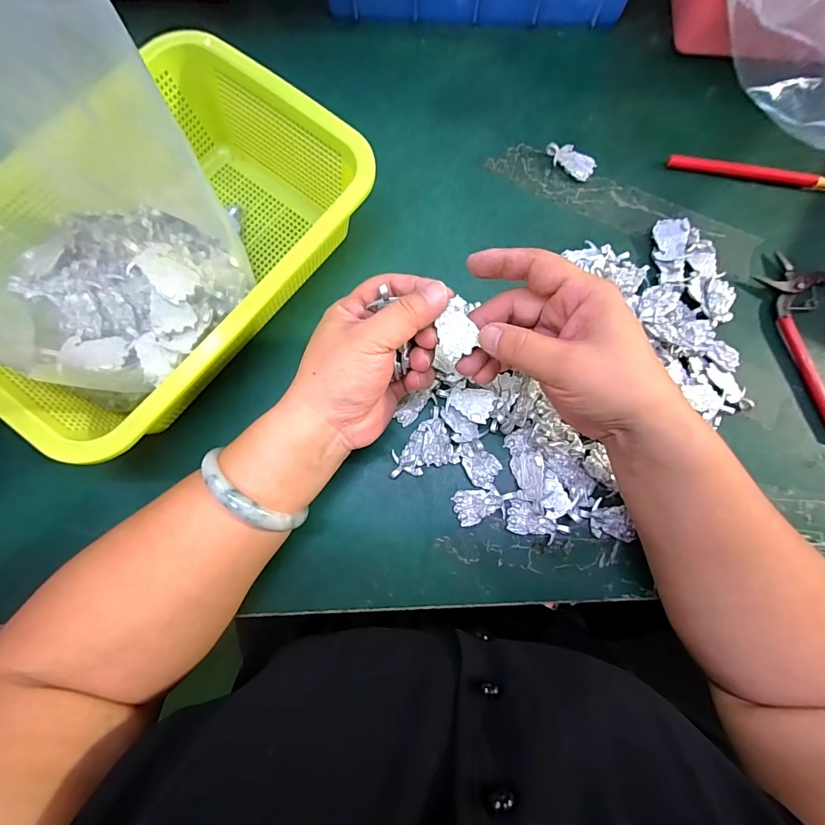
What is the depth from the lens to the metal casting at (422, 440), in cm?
29.2
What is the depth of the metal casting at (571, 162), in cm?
34.6
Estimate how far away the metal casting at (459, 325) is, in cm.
24.1
